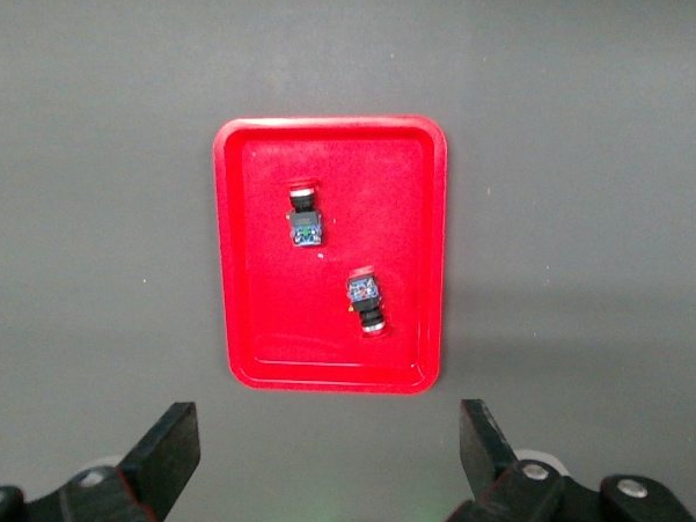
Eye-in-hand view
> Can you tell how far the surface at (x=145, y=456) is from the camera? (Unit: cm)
11.8 cm
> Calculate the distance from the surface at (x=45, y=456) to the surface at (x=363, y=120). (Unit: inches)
26.1 in
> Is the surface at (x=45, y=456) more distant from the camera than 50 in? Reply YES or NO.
NO
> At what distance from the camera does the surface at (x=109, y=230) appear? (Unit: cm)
58.3 cm
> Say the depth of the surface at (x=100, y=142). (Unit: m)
0.560 m
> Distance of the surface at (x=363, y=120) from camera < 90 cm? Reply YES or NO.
YES
